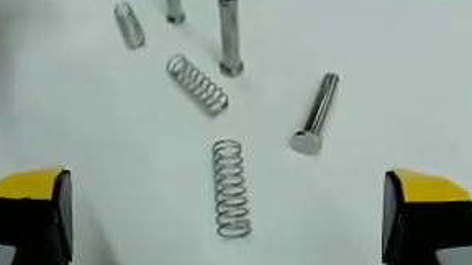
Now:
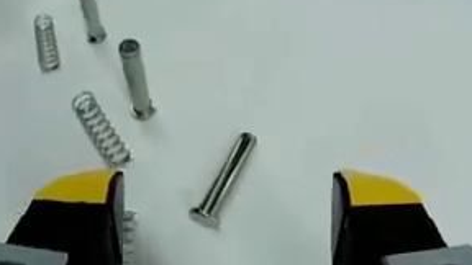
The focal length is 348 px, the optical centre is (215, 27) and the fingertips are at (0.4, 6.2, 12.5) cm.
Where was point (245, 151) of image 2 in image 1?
[331, 85]
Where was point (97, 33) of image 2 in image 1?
[177, 15]
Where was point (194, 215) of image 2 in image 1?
[297, 139]
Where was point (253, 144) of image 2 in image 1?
[336, 81]
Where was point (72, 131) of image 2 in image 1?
[168, 90]
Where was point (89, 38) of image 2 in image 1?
[169, 19]
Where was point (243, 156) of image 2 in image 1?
[331, 89]
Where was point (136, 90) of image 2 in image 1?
[229, 48]
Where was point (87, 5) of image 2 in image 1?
out of view
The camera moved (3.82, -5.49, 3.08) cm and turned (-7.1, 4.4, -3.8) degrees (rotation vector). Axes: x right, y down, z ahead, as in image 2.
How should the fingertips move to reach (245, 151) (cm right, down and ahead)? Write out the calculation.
Same point in image 1: (331, 85)
Lens distortion: small
Without the rotation = (331, 85) rotated by (7.1, -4.4, 3.8) degrees = (298, 47)
Parallax in y = 47 - 151 = -104 px
Pixels from centre = 47 - 27 = 20 px
Depth = (focal length * move down - pixels from centre * move ahead) / parallax = (348 * (-5.49) - 20 * 3.08) / (-104) = (-1910.52 - 61.6) / (-104) = -1972.12 / (-104) = 19.0 cm
Right of the camera ~ 1.8 cm
Down from the camera ~ 7.1 cm
Offset = (right, down, depth) - fingertips = (1.8, 7.1, 19.0) - (0.4, 6.2, 12.5) = (1.4, 0.9, 6.5) cm
Would the fingertips close on that exact spot? no
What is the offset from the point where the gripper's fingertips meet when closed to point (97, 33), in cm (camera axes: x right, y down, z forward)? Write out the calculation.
Same point in image 1: (177, 15)
Lens distortion: small
Without the rotation = (177, 15) rotated by (7.1, -4.4, 3.8) degrees = (151, -32)
Parallax in y = -32 - 33 = -65 px
Pixels from centre = -32 - 27 = -59 px
Depth = (focal length * move down - pixels from centre * move ahead) / parallax = (348 * (-5.49) - (-59) * 3.08) / (-65) = (-1910.52 - (-181.72)) / (-65) = -1728.8 / (-65) = 26.6 cm
Right of the camera ~ -9.4 cm
Down from the camera ~ 0.5 cm
Offset = (right, down, depth) - fingertips = (-9.4, 0.5, 26.6) - (0.4, 6.2, 12.5) = (-9.8, -5.7, 14.1) cm
Would the fingertips close on that exact spot? no
